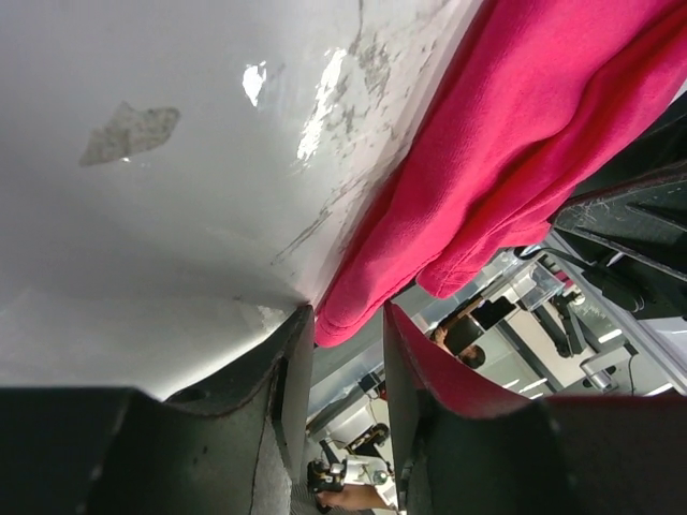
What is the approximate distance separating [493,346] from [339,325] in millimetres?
3335

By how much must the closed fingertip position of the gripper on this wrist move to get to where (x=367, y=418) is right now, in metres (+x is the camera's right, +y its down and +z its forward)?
(0.043, 0.349, 0.816)

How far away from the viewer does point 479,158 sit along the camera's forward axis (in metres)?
0.10

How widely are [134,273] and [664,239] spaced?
256 mm

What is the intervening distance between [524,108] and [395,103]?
45mm

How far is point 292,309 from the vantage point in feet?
0.46

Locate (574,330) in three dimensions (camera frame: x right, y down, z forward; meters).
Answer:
(0.694, 0.222, 1.287)

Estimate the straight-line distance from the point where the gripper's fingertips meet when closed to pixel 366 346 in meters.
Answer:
0.19

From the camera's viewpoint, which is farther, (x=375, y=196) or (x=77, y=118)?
(x=375, y=196)

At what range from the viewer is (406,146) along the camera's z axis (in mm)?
93

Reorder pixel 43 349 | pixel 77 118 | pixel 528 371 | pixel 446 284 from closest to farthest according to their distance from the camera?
pixel 77 118, pixel 43 349, pixel 446 284, pixel 528 371

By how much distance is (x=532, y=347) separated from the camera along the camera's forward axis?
3074mm

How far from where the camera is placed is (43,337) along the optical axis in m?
0.06

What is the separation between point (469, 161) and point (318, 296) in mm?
75

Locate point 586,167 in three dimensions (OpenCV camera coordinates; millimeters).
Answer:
(79, -31, 140)

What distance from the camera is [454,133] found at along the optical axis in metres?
0.09

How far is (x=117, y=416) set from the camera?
3.2cm

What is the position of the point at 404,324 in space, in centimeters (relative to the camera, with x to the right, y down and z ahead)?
(1.5, 1.8, 11.8)

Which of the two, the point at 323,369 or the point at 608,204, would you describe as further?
the point at 323,369

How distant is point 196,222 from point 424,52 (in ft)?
0.15

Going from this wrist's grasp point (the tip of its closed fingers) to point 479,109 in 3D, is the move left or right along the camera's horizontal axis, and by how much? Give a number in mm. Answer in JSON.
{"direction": "right", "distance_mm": 27}

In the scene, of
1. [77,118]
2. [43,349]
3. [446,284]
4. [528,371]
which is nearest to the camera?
[77,118]

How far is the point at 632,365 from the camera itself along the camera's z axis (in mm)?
853

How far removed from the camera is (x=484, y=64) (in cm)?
7.5

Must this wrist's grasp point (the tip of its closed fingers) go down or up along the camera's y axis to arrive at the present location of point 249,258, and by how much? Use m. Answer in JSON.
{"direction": "up", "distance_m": 0.019}

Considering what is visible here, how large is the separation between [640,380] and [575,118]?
0.94 metres

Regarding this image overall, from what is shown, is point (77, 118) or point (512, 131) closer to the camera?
point (77, 118)
